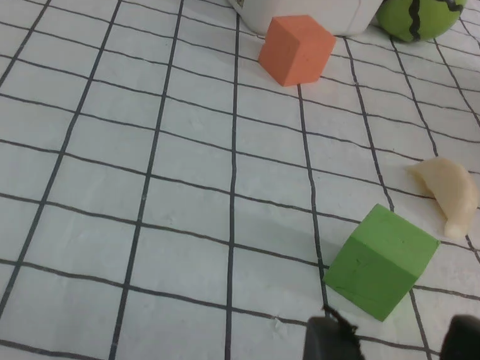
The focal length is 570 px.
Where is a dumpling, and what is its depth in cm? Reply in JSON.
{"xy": [449, 192], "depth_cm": 35.2}
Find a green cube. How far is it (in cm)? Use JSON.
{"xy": [381, 261], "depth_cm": 26.5}
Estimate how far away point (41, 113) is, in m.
0.339
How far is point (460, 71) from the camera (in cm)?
53.1
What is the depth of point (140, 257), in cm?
27.7
